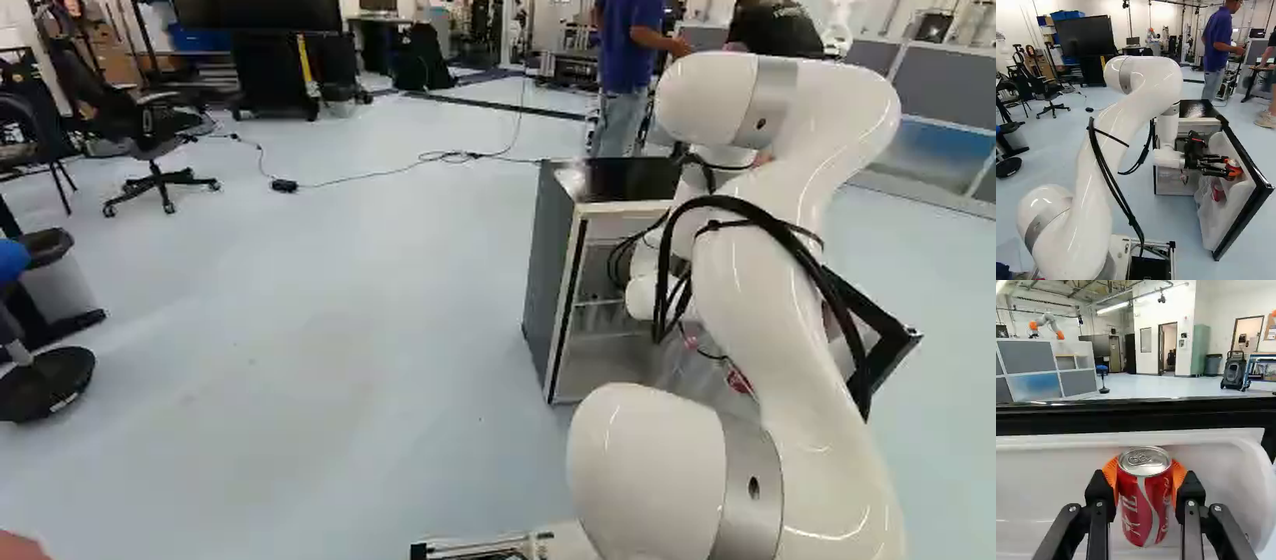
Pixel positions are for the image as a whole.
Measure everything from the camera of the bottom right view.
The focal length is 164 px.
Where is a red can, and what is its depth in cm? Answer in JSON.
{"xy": [1146, 501], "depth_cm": 14.3}
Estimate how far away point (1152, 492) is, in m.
0.141
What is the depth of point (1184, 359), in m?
6.689
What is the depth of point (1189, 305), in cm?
582.1
